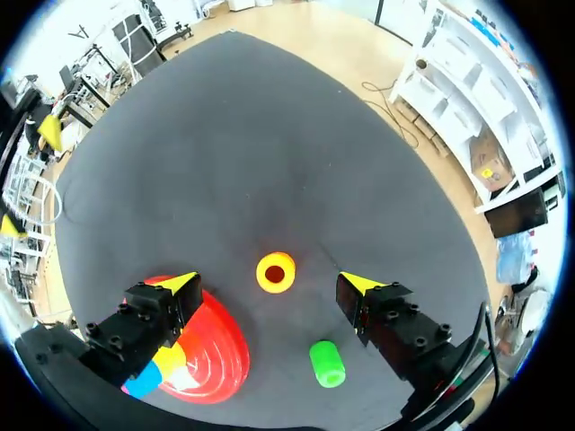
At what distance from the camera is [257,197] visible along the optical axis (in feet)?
0.633

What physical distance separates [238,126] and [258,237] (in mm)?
138

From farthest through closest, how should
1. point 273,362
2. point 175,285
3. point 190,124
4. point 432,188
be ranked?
point 190,124 → point 432,188 → point 273,362 → point 175,285

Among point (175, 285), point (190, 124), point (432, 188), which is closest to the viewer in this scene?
point (175, 285)

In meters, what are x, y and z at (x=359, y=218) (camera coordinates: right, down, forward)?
(0.084, 0.009, 0.179)

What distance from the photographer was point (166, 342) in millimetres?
60

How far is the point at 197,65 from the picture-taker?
265mm

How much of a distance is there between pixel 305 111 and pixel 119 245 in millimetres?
310

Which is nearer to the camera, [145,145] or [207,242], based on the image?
[207,242]

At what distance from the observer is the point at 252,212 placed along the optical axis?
19.0 cm

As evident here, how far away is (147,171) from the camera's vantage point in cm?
21.5

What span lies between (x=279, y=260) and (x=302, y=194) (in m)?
0.083

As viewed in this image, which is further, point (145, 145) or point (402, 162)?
point (145, 145)

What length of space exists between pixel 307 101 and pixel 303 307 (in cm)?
24.4

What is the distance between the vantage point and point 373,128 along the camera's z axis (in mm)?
202

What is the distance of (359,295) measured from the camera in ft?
0.262

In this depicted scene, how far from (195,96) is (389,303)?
0.331 meters

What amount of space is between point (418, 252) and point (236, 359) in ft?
0.718

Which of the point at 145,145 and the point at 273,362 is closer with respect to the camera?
the point at 273,362

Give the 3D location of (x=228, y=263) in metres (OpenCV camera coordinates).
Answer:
(-0.047, 0.053, 0.180)

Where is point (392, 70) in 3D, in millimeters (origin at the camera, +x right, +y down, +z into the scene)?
(1048, -1261, 1120)

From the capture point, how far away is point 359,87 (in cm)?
109.3

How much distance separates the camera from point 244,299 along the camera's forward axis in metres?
0.170
